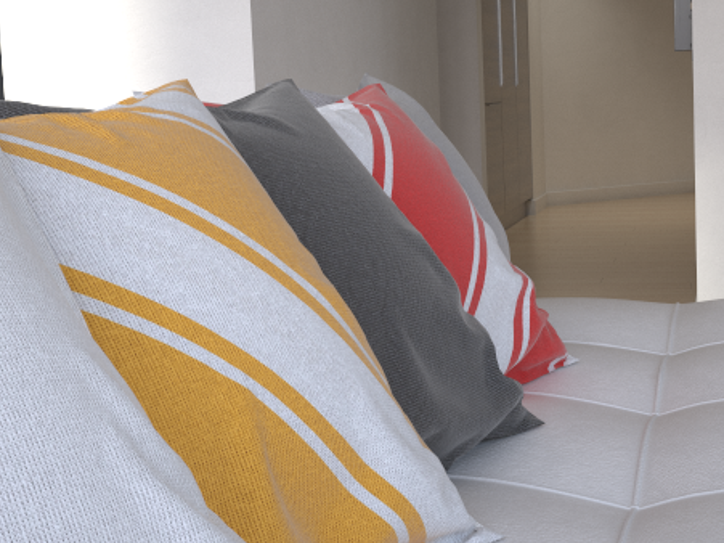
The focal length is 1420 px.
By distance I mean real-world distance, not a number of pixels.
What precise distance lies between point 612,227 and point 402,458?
731 cm

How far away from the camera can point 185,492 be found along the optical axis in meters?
0.78

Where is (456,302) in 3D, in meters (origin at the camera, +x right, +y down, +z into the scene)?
(0.10, 0.03, 1.48)

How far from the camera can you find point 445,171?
6.04 ft

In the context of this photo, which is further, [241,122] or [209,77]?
[209,77]

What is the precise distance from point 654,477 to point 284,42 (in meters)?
2.88

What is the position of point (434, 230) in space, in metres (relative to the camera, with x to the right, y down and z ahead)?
(0.09, -0.05, 1.72)

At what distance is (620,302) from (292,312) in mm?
1549

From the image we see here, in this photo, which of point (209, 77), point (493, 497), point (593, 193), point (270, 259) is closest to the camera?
point (270, 259)

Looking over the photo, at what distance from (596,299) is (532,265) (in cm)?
410

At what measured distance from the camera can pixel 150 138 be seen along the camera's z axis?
1.10m

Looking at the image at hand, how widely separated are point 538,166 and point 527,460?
8.19 m

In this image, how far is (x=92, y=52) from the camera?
3.99 meters

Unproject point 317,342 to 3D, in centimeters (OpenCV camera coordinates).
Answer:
(-3, 5, 106)

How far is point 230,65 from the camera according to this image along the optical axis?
390 centimetres

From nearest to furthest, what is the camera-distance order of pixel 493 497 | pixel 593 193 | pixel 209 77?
pixel 493 497 → pixel 209 77 → pixel 593 193

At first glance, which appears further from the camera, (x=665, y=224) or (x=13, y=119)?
(x=665, y=224)

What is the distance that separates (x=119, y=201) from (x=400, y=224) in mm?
509

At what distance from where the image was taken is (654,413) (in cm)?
180

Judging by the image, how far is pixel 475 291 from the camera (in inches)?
68.7

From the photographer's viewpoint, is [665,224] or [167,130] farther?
[665,224]

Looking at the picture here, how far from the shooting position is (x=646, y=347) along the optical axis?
2224 millimetres

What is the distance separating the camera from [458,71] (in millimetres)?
7360
